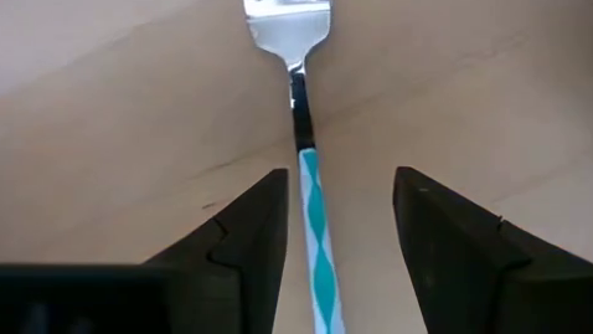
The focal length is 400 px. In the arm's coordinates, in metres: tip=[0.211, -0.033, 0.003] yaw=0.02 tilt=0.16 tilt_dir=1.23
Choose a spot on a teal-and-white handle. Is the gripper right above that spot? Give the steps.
Teal-and-white handle: at (314, 212)
Where the gripper would land: (326, 168)
Offset right in the picture ~ -0.003 m
Offset up in the picture ~ -0.014 m
Picture right, in the arm's axes = (cos(yaw), sin(yaw)) = (cos(0.02), sin(0.02)) = (1.000, 0.020)
Picture up, in the arm's axes = (-sin(yaw), cos(yaw)) = (-0.020, 1.000)
Move = offset right * picture right + offset up * picture up = -0.003 * (1.000, 0.020) + (-0.014) * (-0.020, 1.000) = (-0.003, -0.014) m
New position = tip + move = (0.211, -0.033) + (-0.003, -0.014) = (0.208, -0.047) m
Length of the move = sqrt((-0.003)**2 + (-0.014)**2) = 0.014 m
Lined up (within 0.02 m)? 0.014 < 0.02, so yes
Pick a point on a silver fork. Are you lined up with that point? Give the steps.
Silver fork: at (288, 11)
Where the gripper would land: (326, 168)
Offset right in the picture ~ -0.011 m
Offset up in the picture ~ 0.047 m
Picture right, in the arm's axes = (cos(yaw), sin(yaw)) = (cos(0.02), sin(0.02)) = (1.000, 0.020)
Picture up, in the arm's axes = (-sin(yaw), cos(yaw)) = (-0.020, 1.000)
Move = offset right * picture right + offset up * picture up = -0.011 * (1.000, 0.020) + 0.047 * (-0.020, 1.000) = (-0.012, 0.047) m
New position = tip + move = (0.211, -0.033) + (-0.012, 0.047) = (0.199, 0.014) m
Length of the move = sqrt((-0.012)**2 + 0.047**2) = 0.049 m
Lined up (within 0.02 m)? 0.049 >= 0.02, so no
